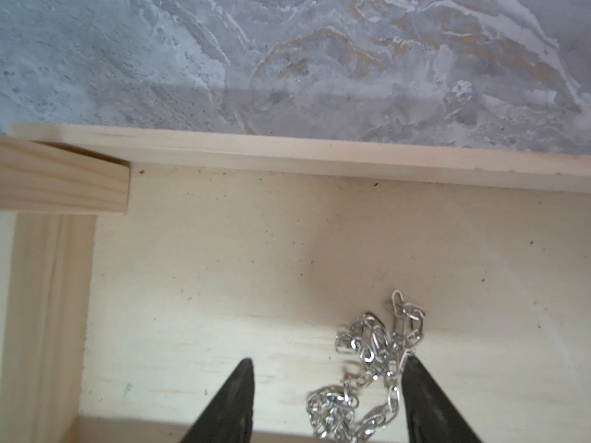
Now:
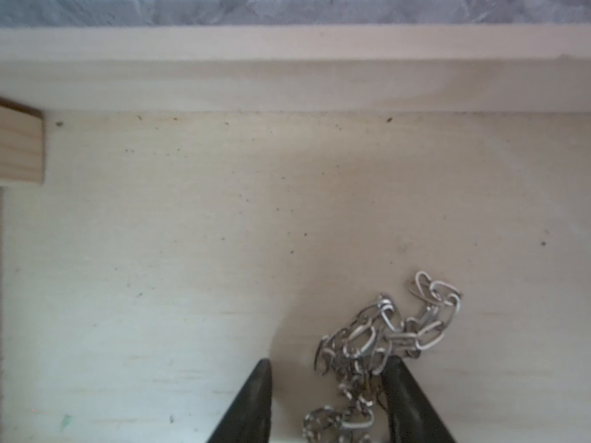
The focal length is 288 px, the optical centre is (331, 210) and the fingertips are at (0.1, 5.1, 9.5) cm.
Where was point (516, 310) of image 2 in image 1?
[462, 327]
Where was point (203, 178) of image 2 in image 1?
[242, 217]
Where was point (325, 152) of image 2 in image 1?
[329, 204]
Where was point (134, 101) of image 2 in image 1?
[198, 163]
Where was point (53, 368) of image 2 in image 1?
[121, 348]
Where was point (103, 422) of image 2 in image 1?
[155, 391]
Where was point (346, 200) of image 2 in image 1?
[342, 239]
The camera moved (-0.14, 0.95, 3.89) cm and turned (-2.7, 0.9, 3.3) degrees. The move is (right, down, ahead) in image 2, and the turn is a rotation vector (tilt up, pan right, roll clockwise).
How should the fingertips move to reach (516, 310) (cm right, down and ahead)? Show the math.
In image 1: (462, 327)
Lens distortion: small
Without the rotation = (462, 327) rotated by (2.7, -0.9, -3.3) degrees = (460, 303)
Parallax in x = 460 − 516 = -56 px
Pixels from centre = 460 − 331 = 129 px
Depth = (focal length × move right − pixels from centre × move ahead) ÷ parallax = (288 × (-0.14) − 129 × 3.89) ÷ (-56) = (-40.32 − 501.81) ÷ (-56) = -542.13 ÷ (-56) = 9.7 cm
Right of the camera ≈ 6.2 cm
Down from the camera ≈ 3.1 cm
From the fingertips = (right, down, depth) − fingertips = (6.2, 3.1, 9.7) − (0.1, 5.1, 9.5) = (6.1, -2.0, 0.2) cm
Would closing now pinch that exact spot? no
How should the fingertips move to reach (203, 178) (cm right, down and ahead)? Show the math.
In image 1: (242, 217)
Lens distortion: small
Without the rotation = (242, 217) rotated by (2.7, -0.9, -3.3) degrees = (237, 209)
Parallax in x = 237 − 203 = 34 px
Pixels from centre = 237 − 331 = -94 px
Depth = (focal length × move right − pixels from centre × move ahead) ÷ parallax = (288 × (-0.14) − (-94) × 3.89) ÷ 34 = (-40.32 − (-365.66)) ÷ 34 = 325.34 ÷ 34 = 9.6 cm
Right of the camera = (x − centre x) × depth ÷ focal length = (203 − 331) × 9.6 ÷ 288 = -4.3 cm
Down from the camera = (y − centre y) × depth ÷ focal length = (178 − 210) × 9.6 ÷ 288 = -1.1 cm
From the fingertips = (right, down, depth) − fingertips = (-4.3, -1.1, 9.6) − (0.1, 5.1, 9.5) = (-4.4, -6.2, 0.1) cm
Would closing now pinch that exact spot? no
